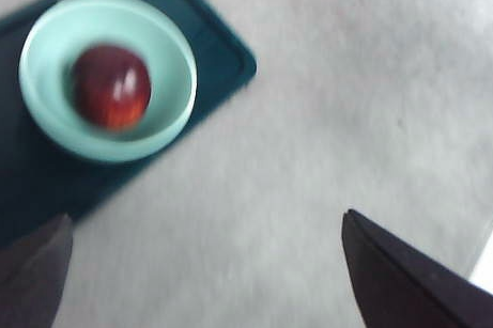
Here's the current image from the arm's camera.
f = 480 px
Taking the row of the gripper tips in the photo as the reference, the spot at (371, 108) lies above it.
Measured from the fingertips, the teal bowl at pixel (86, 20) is 11.2 in away.
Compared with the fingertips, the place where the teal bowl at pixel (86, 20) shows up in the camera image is higher.
